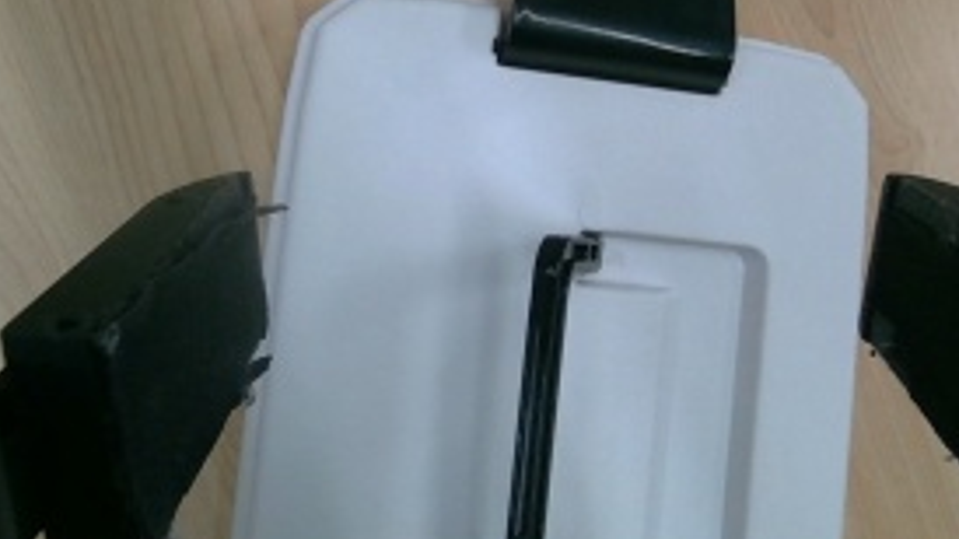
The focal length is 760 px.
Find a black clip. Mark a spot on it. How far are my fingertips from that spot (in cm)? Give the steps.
Where the fingertips would meet: at (562, 215), depth: about 11.2 cm
Black clip: at (617, 15), depth: about 21.2 cm
Forward = object depth - fingertip depth = 21.2 - 11.2 = 10.0 cm
Right of the fingertips: about 2.3 cm
Down from the fingertips: about -5.0 cm
Straight-line distance = sqrt(forward^2 + right^2 + down^2) = sqrt(10.0^2 + 2.3^2 + (-5.0)^2) = 11.4 cm
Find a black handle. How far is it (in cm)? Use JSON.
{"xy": [540, 411], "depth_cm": 17.6}
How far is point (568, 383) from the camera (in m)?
0.216
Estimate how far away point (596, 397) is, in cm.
21.8
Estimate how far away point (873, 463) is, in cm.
26.0
